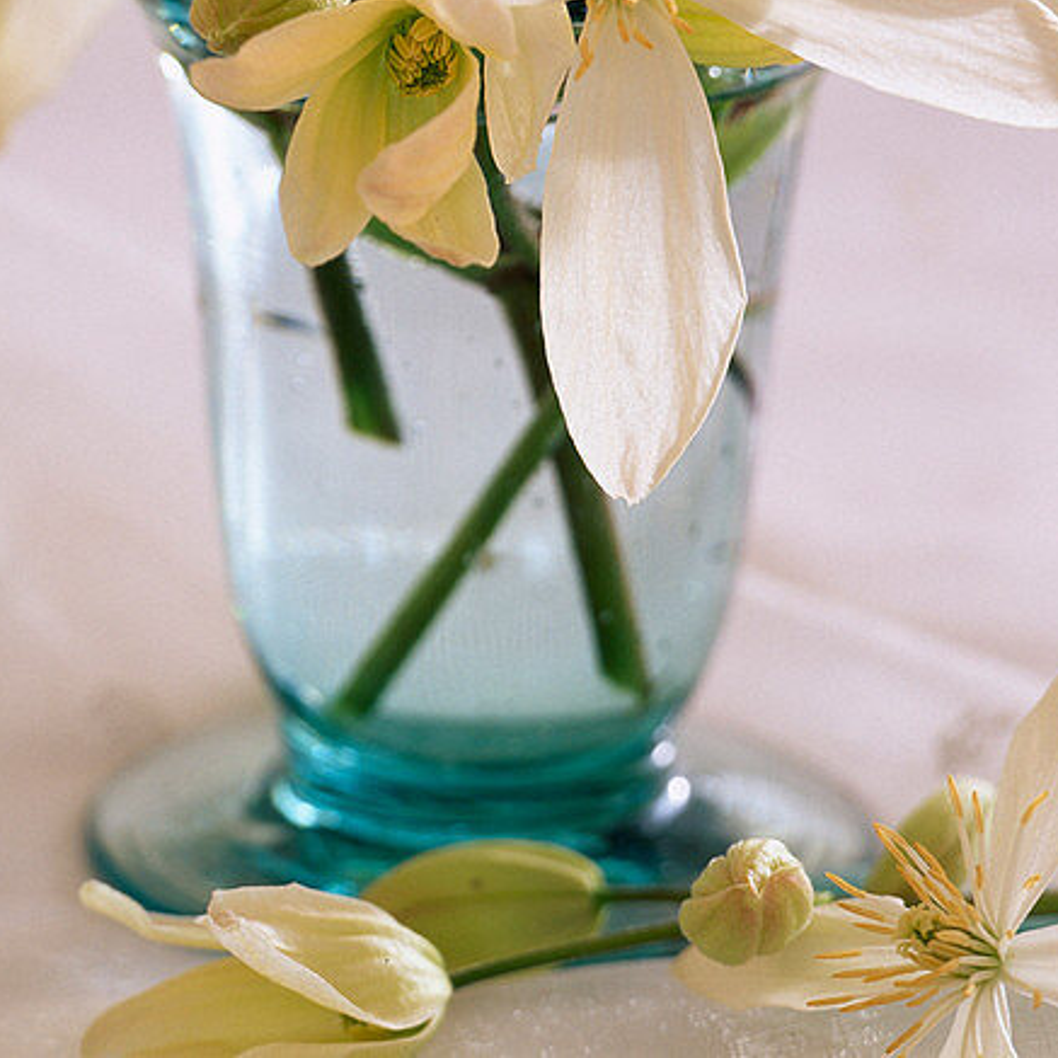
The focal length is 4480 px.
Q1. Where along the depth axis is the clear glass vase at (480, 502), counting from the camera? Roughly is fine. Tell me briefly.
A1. Looks like 31 cm.

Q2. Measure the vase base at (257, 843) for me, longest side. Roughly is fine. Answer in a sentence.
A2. It measures roughly 6 cm.

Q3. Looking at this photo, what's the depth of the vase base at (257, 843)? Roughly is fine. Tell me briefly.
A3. Around 33 cm.

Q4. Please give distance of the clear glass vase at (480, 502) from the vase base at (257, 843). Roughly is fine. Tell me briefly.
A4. roughly 4 cm

